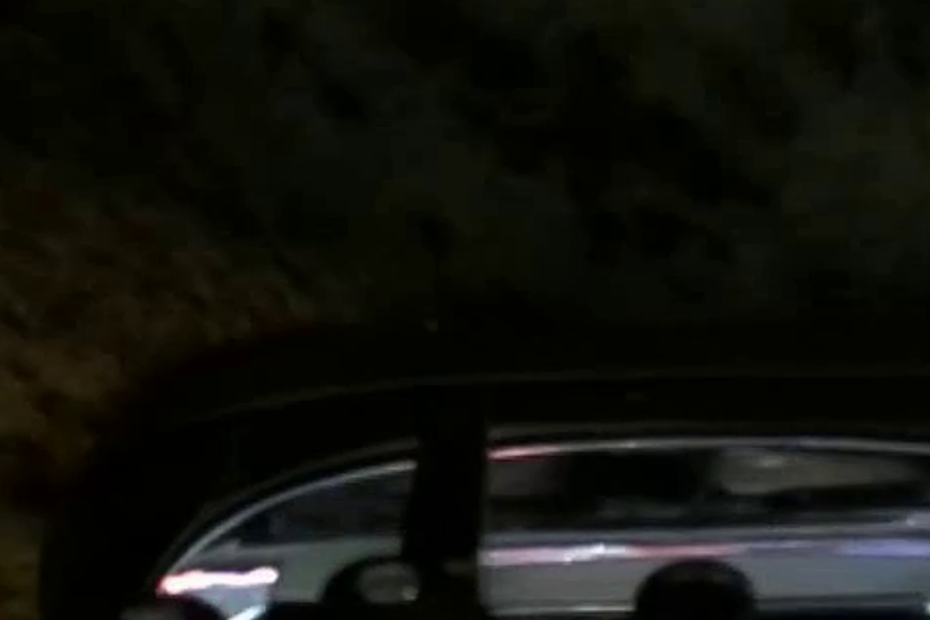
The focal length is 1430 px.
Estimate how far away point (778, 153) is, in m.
0.188
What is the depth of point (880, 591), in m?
0.175
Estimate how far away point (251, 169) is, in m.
0.189
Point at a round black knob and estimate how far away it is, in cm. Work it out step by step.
Pixel: (696, 591)
Edge pixels: (634, 603), (755, 603)
Size in pixels = 755 − 634 = 121 px
Real size ≈ 1.5 cm
Depth = focal length × real size / size in pixels = 1430 × 1.5 / 121 = 17.7 cm
